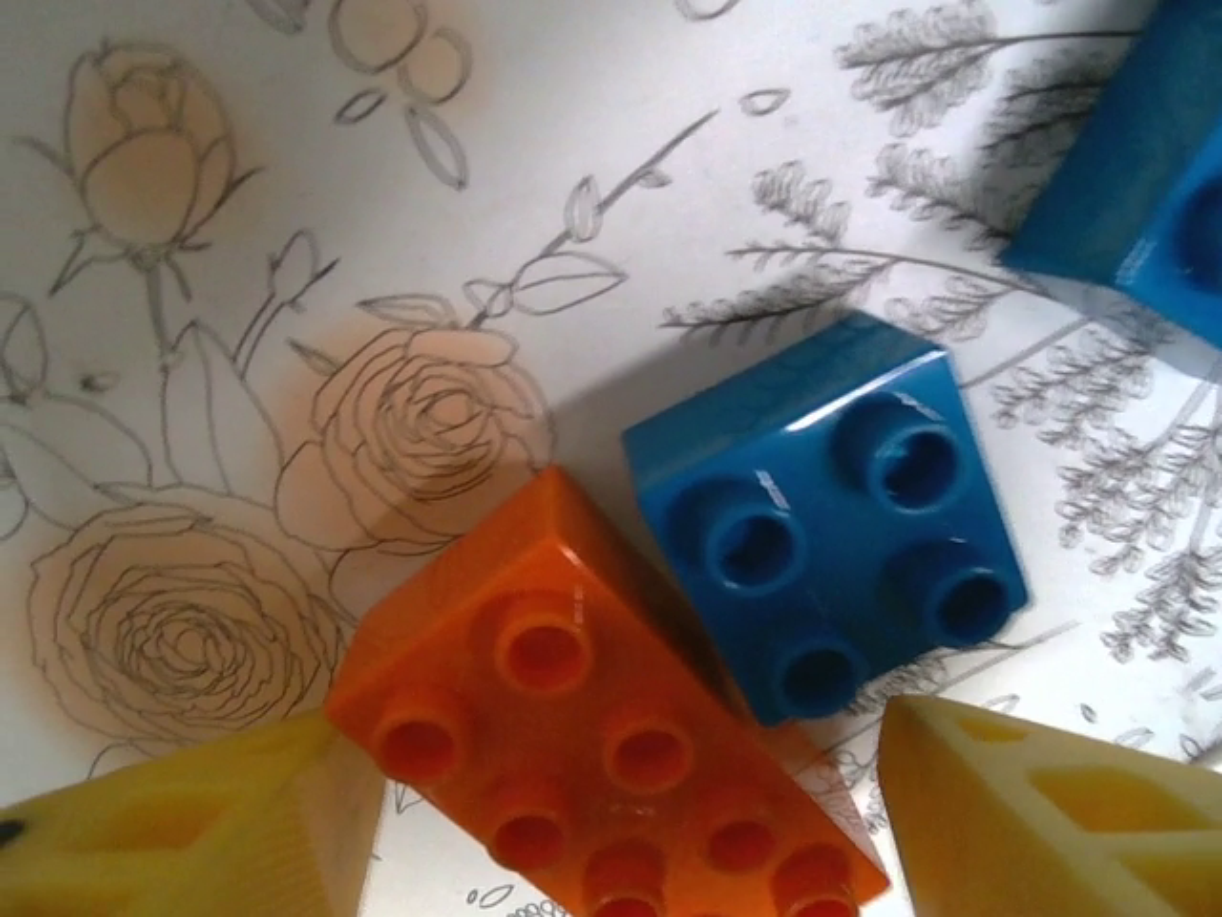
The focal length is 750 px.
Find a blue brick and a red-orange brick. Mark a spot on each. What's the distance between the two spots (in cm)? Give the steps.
Blue brick: pixel (831, 526), depth ≈ 7.2 cm
Red-orange brick: pixel (554, 669), depth ≈ 7.2 cm
Offset in the image plane ≈ 3.0 cm
Depth offset = 7.2 - 7.2 = 0.0 cm
Distance = √(offset in the image plane² + depth offset²) = √(3.0² + 0.0²) = 3.0 cm
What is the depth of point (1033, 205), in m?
0.081
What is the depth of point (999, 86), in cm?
7.7
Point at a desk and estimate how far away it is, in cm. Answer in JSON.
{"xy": [230, 230], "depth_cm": 7.6}
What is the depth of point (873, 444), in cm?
6.6
